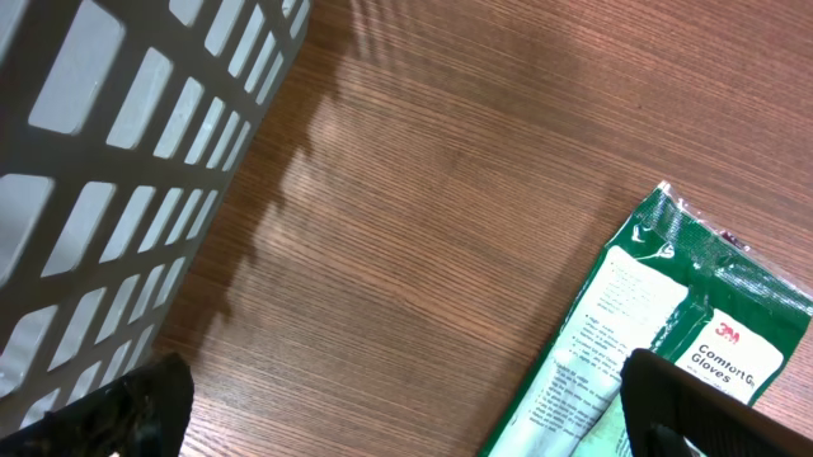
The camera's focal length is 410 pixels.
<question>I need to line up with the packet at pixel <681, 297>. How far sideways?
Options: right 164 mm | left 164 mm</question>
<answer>right 164 mm</answer>
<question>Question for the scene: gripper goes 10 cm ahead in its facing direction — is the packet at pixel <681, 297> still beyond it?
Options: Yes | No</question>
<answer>Yes</answer>
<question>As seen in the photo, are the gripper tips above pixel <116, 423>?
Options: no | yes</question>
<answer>yes</answer>
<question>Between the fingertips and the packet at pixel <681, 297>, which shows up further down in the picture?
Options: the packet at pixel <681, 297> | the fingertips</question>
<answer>the fingertips</answer>
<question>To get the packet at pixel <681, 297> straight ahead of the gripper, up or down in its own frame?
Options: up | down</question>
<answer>down</answer>
